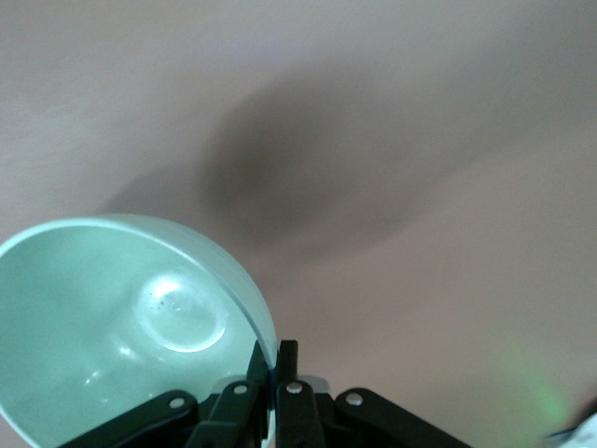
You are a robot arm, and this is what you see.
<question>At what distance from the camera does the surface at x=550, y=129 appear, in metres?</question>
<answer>0.238 m</answer>
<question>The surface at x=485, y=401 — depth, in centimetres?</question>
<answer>38.2 cm</answer>
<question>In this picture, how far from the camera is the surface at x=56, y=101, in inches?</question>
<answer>8.7 in</answer>
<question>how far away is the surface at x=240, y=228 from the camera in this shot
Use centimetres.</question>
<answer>26.9 cm</answer>
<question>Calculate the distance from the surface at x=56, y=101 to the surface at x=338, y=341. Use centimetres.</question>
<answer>28.2 cm</answer>
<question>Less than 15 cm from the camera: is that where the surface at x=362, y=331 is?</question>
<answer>No</answer>
